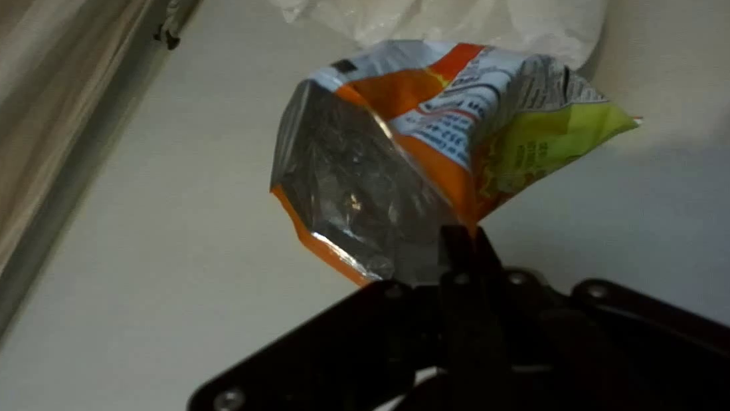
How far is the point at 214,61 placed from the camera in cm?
65.5

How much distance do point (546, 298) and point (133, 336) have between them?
52.1cm

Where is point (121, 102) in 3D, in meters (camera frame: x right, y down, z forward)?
(-0.340, -0.144, 0.688)

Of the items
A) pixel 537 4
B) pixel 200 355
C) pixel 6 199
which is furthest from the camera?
pixel 6 199

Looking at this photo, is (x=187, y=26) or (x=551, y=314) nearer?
(x=551, y=314)

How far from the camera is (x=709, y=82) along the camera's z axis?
37.4 centimetres

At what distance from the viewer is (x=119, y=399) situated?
510 millimetres

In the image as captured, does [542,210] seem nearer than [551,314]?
No

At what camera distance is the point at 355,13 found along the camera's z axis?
378 mm

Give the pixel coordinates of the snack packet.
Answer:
[440, 106]

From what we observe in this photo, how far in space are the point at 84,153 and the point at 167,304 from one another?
280 mm

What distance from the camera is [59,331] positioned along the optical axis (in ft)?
1.920

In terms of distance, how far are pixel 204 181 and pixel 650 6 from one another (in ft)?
1.602

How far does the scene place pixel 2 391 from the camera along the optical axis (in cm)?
58.9

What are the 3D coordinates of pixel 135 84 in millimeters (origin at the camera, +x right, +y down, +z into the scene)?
(-325, -172, 697)

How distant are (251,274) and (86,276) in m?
0.246

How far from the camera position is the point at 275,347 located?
99 mm

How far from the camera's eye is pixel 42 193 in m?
0.631
